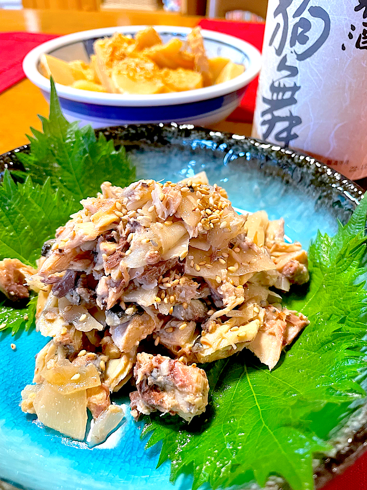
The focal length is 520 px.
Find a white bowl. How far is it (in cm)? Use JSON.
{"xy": [152, 104], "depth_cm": 36.0}
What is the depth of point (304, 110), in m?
0.32
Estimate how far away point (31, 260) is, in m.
0.31
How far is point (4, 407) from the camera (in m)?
0.26
